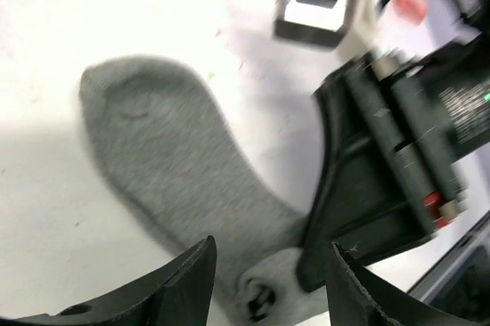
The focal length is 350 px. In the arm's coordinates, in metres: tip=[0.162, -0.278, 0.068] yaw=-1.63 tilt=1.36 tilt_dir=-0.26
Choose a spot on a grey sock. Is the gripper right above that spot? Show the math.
Grey sock: pixel (165, 150)
Going straight down, the gripper lands at: (195, 270)
Error right in the picture: about -0.030 m
Error up in the picture: about 0.061 m
Picture right, in the arm's axes = (cos(yaw), sin(yaw)) = (cos(-1.63), sin(-1.63)) = (-0.059, -0.998)
Picture up, in the arm's axes = (-sin(yaw), cos(yaw)) = (0.998, -0.059)
Move = error right * picture right + error up * picture up = -0.030 * (-0.059, -0.998) + 0.061 * (0.998, -0.059) = (0.063, 0.026) m
New position = tip + move = (0.162, -0.278) + (0.063, 0.026) = (0.225, -0.252) m
Distance to move = sqrt(0.063^2 + 0.026^2) = 0.068 m
Lined up (within 0.02 m)? 0.068 >= 0.02, so no
